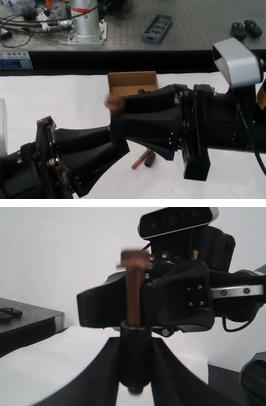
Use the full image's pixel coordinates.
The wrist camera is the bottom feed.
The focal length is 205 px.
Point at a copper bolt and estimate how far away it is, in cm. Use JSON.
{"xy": [134, 289], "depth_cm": 10.2}
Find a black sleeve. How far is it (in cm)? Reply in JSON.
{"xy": [135, 331], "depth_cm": 10.1}
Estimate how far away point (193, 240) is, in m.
0.188
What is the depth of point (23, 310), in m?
0.861
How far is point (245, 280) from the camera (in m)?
0.162
